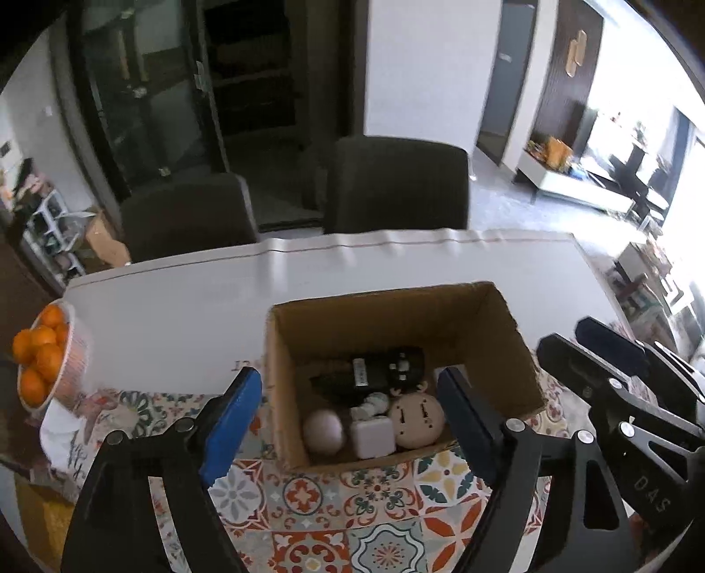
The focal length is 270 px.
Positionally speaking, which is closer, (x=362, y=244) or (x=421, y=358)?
(x=421, y=358)

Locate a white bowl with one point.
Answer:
(73, 353)

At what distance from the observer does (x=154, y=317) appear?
40.6cm

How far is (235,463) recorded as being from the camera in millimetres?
283

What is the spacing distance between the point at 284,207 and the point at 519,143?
2.29m

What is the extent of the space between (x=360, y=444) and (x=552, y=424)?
0.31m

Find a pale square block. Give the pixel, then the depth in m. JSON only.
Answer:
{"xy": [372, 437], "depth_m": 0.268}

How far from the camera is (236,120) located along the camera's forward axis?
238.0 centimetres

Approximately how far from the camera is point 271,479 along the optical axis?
27.6 cm

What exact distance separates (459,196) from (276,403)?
0.67 m

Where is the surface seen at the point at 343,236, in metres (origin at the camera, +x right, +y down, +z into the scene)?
(-0.011, -0.123, 0.519)

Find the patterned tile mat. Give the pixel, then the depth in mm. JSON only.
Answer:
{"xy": [309, 498], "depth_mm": 264}

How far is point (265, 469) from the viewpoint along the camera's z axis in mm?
284

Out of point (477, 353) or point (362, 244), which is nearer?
point (477, 353)

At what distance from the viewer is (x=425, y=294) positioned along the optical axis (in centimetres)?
25.7

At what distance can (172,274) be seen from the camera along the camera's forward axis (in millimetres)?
465

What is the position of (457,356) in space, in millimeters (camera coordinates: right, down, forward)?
(154, 81, 358)

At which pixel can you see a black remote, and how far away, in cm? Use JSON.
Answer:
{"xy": [388, 368], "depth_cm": 33.3}

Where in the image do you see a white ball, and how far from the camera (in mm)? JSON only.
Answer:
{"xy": [323, 431], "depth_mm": 278}

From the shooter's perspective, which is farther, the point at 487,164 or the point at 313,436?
the point at 487,164

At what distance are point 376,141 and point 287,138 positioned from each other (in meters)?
2.46

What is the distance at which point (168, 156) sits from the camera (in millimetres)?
1077
